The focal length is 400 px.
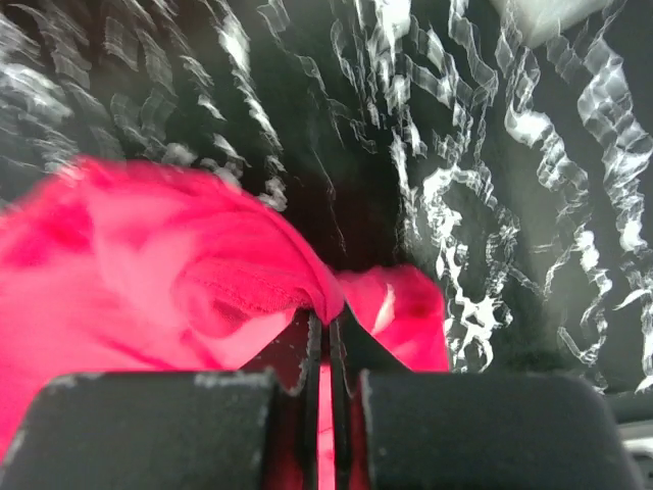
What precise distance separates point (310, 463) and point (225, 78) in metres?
0.33

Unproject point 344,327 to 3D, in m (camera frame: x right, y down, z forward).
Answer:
(0.004, 0.021, 0.107)

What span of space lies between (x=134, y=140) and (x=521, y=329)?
1.209ft

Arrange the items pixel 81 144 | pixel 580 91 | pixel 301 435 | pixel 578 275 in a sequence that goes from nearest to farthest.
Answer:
pixel 301 435 → pixel 580 91 → pixel 578 275 → pixel 81 144

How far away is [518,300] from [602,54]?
0.19 meters

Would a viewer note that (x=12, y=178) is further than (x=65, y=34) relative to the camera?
Yes

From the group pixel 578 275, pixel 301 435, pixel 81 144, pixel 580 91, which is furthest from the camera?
pixel 81 144

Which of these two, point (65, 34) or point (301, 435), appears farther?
point (65, 34)

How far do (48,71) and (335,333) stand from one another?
39.1 cm

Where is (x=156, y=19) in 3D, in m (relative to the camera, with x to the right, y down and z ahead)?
(-0.144, -0.189, 0.326)

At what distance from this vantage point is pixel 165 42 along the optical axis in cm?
32.8

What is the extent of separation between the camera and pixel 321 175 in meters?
0.33

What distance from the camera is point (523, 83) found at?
29.7cm

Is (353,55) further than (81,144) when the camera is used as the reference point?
No

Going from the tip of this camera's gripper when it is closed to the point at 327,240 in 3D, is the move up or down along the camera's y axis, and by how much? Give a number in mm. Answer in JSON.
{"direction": "up", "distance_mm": 27}

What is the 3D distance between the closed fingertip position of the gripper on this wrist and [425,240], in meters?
0.20

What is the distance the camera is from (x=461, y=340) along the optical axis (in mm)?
339

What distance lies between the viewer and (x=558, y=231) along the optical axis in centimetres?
31.2

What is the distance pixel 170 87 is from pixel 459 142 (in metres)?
0.24

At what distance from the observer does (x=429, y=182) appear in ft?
1.05

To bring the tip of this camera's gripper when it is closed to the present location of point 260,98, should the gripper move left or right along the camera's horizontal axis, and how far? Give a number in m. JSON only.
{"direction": "left", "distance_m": 0.055}

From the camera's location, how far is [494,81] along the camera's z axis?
29.9cm

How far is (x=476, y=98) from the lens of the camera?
11.94 inches

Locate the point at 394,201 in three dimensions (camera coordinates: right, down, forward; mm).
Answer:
(52, -39, 326)

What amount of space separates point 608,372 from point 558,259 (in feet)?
0.35

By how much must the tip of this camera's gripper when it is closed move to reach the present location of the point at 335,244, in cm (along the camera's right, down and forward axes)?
(0.6, -2.4, 18.9)

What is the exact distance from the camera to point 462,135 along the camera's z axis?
309mm
